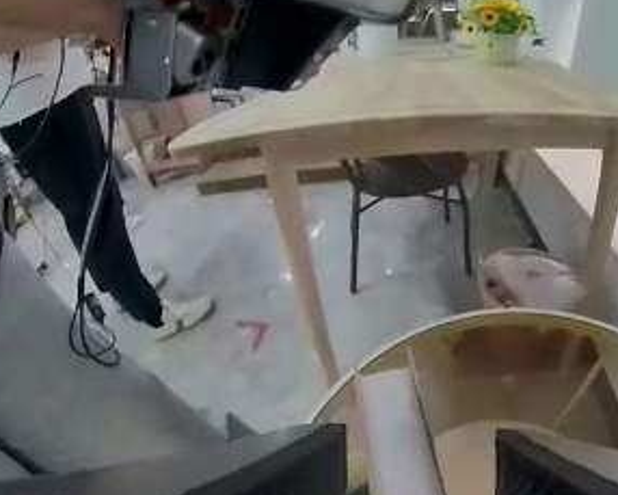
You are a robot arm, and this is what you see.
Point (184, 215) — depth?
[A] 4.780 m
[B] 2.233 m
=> [B]
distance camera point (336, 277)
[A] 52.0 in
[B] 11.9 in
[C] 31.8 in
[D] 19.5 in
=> [A]
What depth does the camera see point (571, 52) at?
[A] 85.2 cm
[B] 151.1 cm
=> [A]
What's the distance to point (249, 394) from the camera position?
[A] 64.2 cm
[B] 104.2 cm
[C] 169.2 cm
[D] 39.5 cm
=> [B]
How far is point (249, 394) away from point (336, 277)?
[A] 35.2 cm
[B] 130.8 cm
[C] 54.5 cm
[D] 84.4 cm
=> [C]
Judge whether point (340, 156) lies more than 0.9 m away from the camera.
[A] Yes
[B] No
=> [B]
